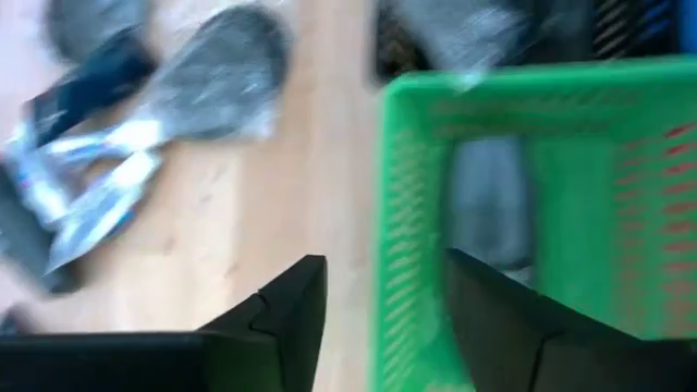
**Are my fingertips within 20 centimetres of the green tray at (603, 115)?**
Yes

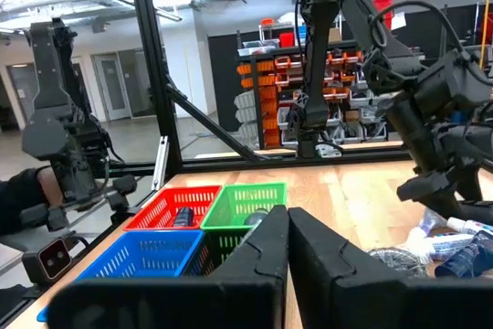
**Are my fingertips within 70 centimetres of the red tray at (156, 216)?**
Yes

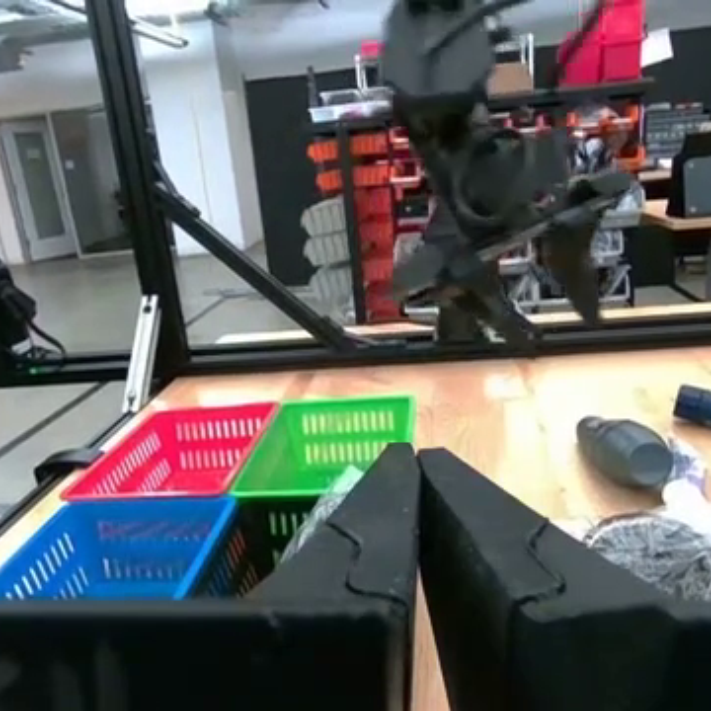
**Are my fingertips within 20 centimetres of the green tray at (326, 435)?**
No

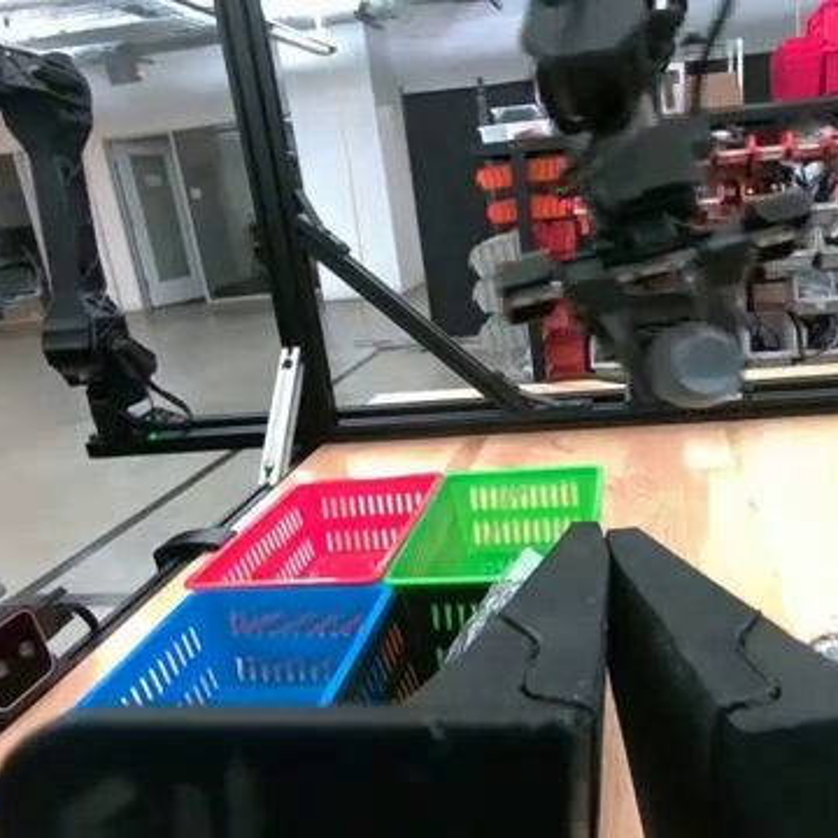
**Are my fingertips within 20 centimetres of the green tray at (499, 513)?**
No

